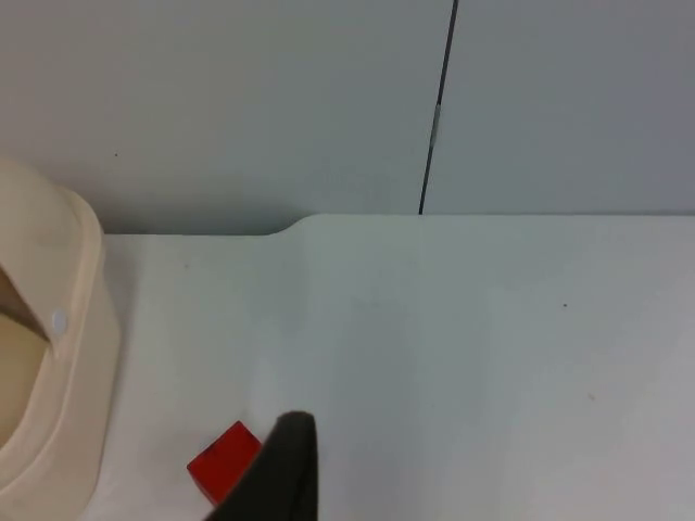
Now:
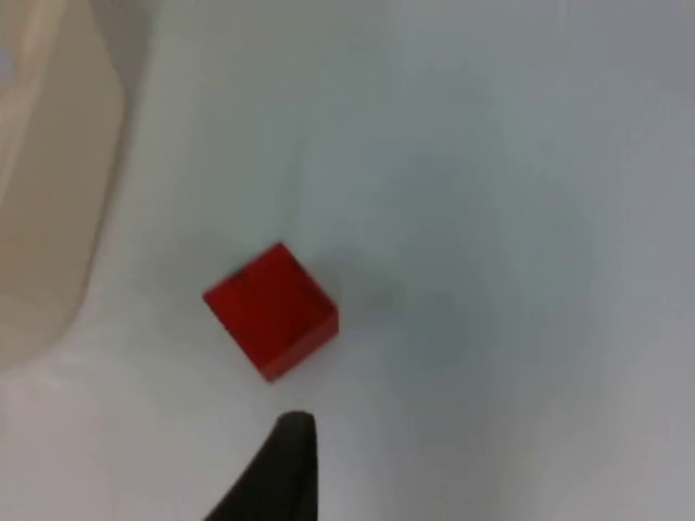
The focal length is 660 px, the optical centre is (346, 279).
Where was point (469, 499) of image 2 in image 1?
out of view
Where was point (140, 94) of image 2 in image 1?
[131, 330]
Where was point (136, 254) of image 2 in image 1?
[134, 445]
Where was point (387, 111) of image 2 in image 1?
[306, 322]
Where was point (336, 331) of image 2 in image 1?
hidden
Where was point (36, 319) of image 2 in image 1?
[69, 498]
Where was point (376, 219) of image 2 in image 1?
[305, 398]
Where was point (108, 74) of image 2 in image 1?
[112, 321]
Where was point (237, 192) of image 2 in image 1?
[205, 391]
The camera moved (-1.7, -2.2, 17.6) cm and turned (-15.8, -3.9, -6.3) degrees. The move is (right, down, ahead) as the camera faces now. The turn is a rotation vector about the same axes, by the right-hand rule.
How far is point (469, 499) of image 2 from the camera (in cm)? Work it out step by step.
Match in image 1: out of view, so can't triangulate
Depth ≈ 33.3 cm
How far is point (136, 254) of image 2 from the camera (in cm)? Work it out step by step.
Match in image 1: (134, 445)
Lens distortion: small
Corrected for the turn = (134, 445) rotated by (15.8, 3.9, 6.3) degrees = (181, 238)
Shift in x = 181 - 136 = 45 px
Pixels from centre = 181 - 346 = -165 px
Depth = (focal length · move right - pixels from centre · move ahead) / shift = (660 · (-1.7) - (-165) · 17.6) / 45 = (-1122 - (-2904)) / 45 = 1782 / 45 = 39.6 cm
